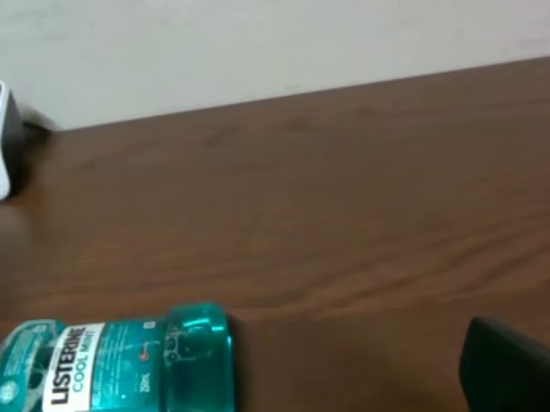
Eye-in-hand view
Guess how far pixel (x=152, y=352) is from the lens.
It's about 25.5 cm away.
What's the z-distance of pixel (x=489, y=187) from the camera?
About 42.6 cm.
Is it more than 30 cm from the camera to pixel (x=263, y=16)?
Yes
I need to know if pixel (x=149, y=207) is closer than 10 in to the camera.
No
